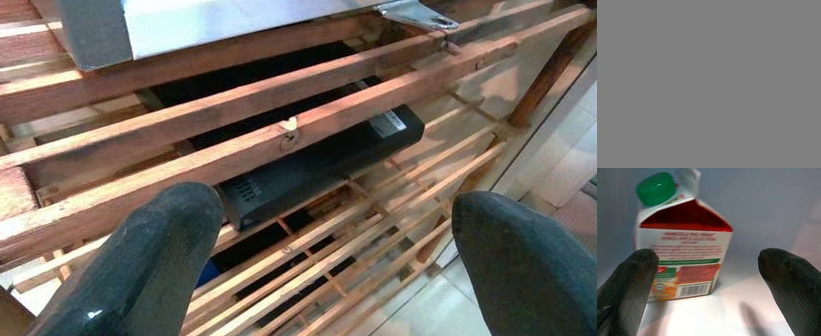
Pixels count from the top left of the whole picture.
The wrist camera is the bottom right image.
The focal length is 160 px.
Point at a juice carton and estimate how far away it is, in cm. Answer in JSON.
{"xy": [683, 244], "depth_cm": 10.9}
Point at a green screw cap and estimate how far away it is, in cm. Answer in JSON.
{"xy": [656, 187], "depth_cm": 10.5}
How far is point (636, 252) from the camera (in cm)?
9.1
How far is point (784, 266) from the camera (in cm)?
7.5
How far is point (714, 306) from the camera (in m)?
0.145
